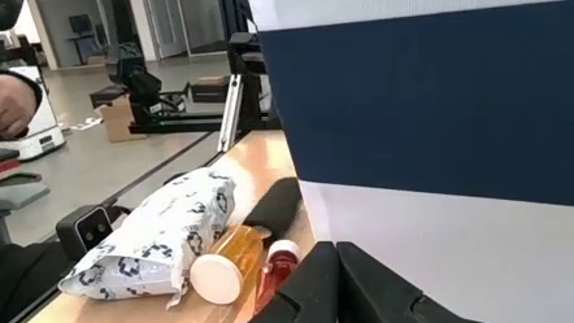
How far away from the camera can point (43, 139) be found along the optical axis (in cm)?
362.4

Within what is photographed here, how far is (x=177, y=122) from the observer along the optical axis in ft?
2.85

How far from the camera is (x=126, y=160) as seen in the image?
10.874ft

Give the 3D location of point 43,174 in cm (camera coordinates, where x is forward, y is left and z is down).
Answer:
(327.1, 189.5, 10.4)

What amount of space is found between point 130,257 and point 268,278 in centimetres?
11.5

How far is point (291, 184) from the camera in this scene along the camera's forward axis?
494mm

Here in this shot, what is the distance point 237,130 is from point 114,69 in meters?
0.28

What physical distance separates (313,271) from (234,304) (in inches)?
11.34

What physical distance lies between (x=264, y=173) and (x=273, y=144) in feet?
0.38

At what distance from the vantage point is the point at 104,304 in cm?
37.0

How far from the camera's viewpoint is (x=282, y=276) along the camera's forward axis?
13.43 inches

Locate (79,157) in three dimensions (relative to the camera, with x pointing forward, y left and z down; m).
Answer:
(3.524, 1.730, -0.028)

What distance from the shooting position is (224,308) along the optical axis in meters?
0.34

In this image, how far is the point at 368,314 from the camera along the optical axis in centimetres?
7.1

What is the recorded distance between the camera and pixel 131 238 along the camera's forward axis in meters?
0.37

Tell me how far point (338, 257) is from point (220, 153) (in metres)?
0.63

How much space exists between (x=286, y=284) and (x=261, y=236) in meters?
0.33

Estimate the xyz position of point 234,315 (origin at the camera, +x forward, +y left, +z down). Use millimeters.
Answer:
(335, 43, 126)
